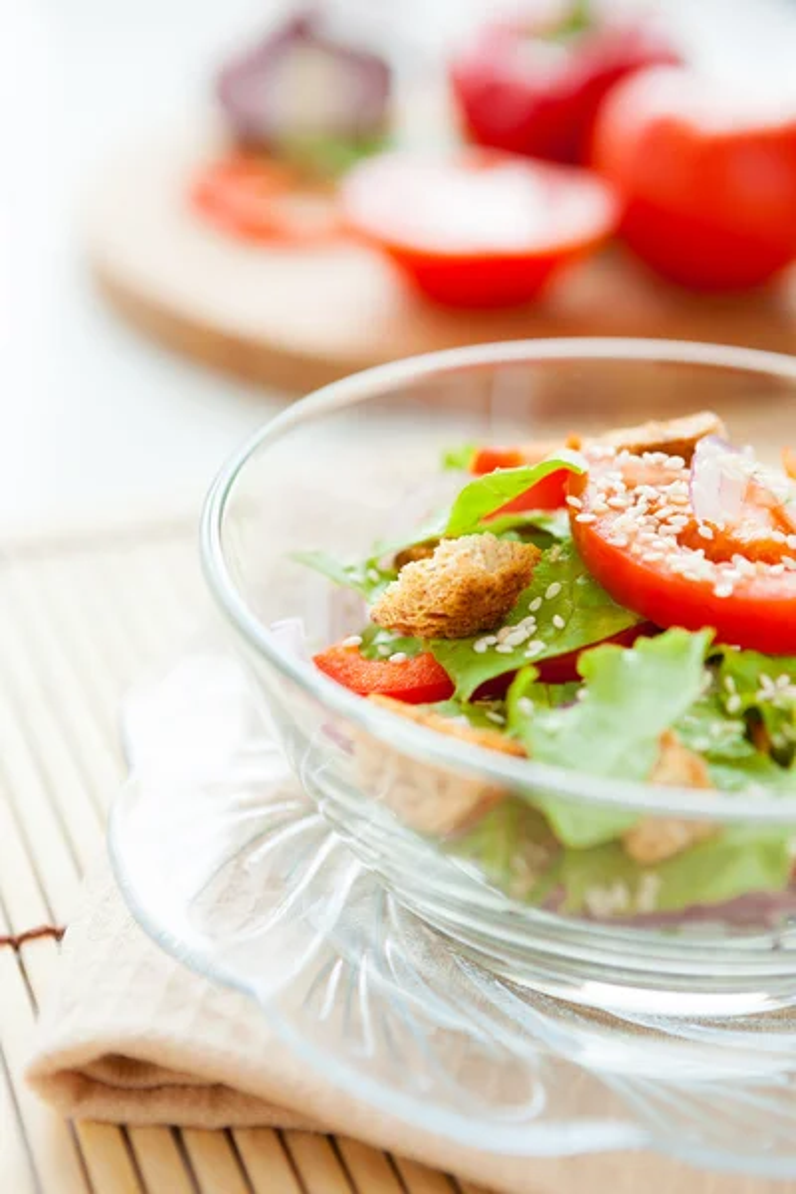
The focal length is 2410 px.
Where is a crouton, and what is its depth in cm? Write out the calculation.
Location: (641, 438)
Edge pixels: (522, 452), (725, 426)
Apparent size = √((725 - 522)² + (452 - 426)²) = 205 px
Actual size ≈ 3.2 cm
Distance from the camera = focal length · actual size / apparent size = 2410 · 3.2 / 205 = 37.6 cm
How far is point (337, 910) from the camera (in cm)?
34.6
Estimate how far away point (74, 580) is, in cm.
45.1
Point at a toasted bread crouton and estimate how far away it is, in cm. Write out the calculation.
Location: (458, 588)
Edge pixels: (375, 621), (540, 554)
Apparent size = √((540 - 375)² + (621 - 554)²) = 178 px
Actual size ≈ 2.6 cm
Distance from the camera = focal length · actual size / apparent size = 2410 · 2.6 / 178 = 35.2 cm
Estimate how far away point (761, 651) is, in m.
0.34
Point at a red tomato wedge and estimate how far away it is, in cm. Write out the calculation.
Location: (478, 221)
Edge pixels: (343, 211), (611, 229)
Apparent size = √((611 - 343)² + (229 - 211)²) = 269 px
Actual size ≈ 6.7 cm
Distance from the camera = focal length · actual size / apparent size = 2410 · 6.7 / 269 = 60.0 cm
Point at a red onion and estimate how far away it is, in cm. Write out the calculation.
Location: (305, 88)
Edge pixels: (217, 90), (389, 88)
Apparent size = √((389 - 217)² + (90 - 88)²) = 172 px
Actual size ≈ 4.9 cm
Distance from the camera = focal length · actual size / apparent size = 2410 · 4.9 / 172 = 68.7 cm
